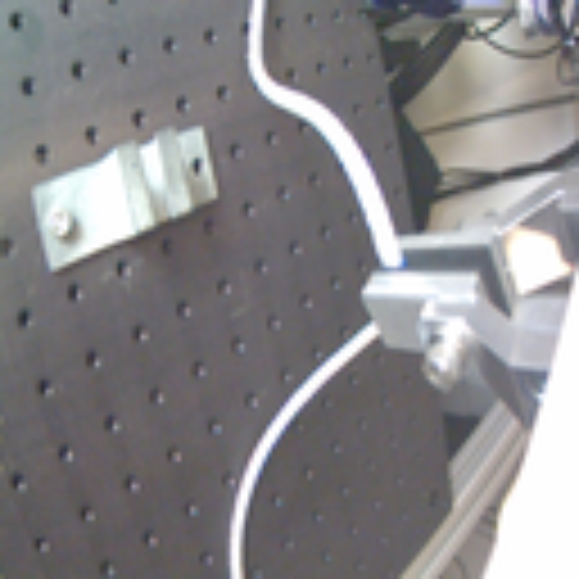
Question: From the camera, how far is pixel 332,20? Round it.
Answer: Close to 12 inches.

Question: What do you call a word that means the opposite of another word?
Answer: An antonym

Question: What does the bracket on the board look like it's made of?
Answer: It looks like it's made of metal.

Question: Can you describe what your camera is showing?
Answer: I see a dark board with a grid of holes, a silvery bracket screwed onto it, and a white cable curving past it and through my grey jaws, with some dark wires in the background.

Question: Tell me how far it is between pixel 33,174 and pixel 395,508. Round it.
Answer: Roughly 11 inches in a straight line.

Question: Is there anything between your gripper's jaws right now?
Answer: Yes, a white cable appears to be held between them.

